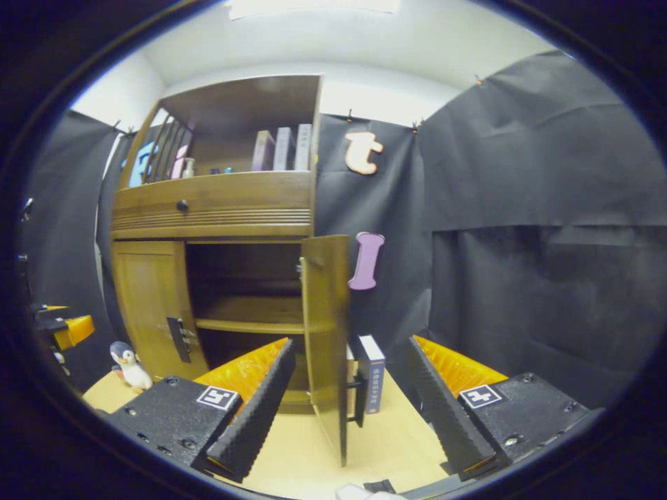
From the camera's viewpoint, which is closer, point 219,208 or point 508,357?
point 219,208

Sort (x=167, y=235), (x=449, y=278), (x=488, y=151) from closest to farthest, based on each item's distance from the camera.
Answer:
(x=167, y=235)
(x=488, y=151)
(x=449, y=278)

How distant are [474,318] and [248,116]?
124.8cm

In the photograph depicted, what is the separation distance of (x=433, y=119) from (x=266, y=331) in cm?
132.6

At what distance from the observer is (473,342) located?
68.4 cm

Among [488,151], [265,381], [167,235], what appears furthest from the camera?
[488,151]

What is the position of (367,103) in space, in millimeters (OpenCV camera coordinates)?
(191, -1027, 1079)

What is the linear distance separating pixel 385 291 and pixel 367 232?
0.343 metres

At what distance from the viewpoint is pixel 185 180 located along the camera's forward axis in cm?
38.5

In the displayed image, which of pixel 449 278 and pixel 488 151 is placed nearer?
pixel 488 151

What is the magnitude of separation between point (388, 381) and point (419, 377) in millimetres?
761

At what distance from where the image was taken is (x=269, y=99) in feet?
1.888

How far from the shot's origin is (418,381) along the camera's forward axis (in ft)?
0.345

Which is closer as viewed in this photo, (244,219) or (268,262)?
(244,219)

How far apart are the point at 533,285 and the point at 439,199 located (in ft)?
2.126

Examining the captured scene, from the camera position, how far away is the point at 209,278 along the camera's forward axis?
67.2cm

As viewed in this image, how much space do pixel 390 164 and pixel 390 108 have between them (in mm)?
494

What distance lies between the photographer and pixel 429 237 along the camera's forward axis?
107.8 centimetres

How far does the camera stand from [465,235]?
0.783 metres

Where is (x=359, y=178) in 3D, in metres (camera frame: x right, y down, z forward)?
(0.125, -0.402, 1.047)

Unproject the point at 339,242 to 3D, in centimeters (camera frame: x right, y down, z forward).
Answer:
(0.4, -0.6, 16.7)

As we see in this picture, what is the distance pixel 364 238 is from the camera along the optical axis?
40.88 inches

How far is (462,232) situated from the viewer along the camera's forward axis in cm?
80.2
